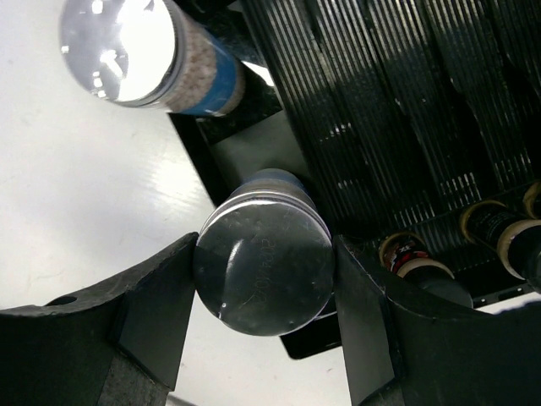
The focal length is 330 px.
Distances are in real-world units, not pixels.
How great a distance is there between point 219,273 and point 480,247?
0.255 meters

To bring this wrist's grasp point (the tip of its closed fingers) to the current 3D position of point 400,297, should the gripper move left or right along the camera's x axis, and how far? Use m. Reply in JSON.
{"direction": "right", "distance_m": 0.035}

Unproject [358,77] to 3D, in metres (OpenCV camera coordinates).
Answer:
(0.067, -0.102, 0.272)

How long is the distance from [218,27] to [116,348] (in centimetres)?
27.5

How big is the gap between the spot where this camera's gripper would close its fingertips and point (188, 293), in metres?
0.040

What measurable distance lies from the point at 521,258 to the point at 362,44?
0.191 meters

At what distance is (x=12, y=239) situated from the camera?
1.181 ft

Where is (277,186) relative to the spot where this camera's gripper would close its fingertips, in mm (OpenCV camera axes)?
(5, -26, 15)

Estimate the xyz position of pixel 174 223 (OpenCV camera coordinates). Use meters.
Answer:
(-0.102, 0.022, 0.330)

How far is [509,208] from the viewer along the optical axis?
267mm

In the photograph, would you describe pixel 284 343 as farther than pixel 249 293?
Yes

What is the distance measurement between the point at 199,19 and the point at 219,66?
4.26 inches

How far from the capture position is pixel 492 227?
24.3cm

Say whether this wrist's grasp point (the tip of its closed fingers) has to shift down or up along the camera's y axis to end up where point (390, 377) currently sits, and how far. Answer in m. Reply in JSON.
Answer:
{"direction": "down", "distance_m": 0.020}

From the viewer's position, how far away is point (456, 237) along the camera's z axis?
0.953 feet

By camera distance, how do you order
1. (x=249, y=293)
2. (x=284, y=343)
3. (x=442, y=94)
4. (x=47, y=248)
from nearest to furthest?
1. (x=249, y=293)
2. (x=442, y=94)
3. (x=284, y=343)
4. (x=47, y=248)

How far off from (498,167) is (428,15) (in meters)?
0.135

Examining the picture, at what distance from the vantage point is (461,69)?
260 mm

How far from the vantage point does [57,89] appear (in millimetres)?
315

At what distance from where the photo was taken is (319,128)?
0.285 metres

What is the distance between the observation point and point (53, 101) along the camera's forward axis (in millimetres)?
319

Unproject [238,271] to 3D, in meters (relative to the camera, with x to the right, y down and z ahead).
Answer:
(-0.015, 0.028, 0.133)

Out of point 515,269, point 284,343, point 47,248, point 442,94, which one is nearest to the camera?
point 515,269

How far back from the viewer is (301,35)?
27.0cm

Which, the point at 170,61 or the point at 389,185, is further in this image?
the point at 389,185

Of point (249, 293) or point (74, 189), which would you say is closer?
point (249, 293)

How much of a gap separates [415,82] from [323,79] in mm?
74
